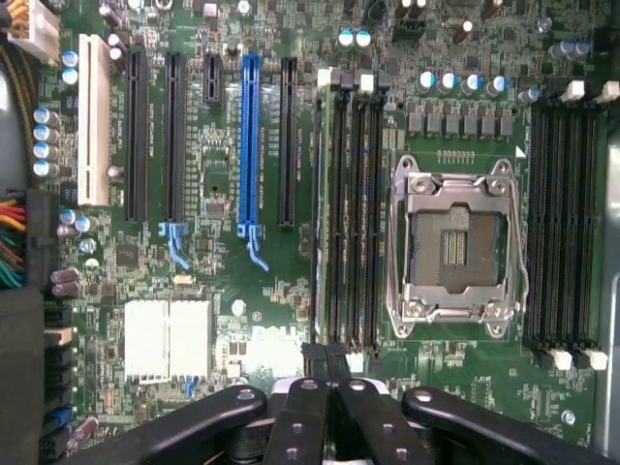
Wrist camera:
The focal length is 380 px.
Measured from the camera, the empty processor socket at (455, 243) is 22 cm away.
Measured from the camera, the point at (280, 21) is 21 cm away.
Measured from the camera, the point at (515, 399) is 22 cm away.
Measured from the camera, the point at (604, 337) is 22 cm away.
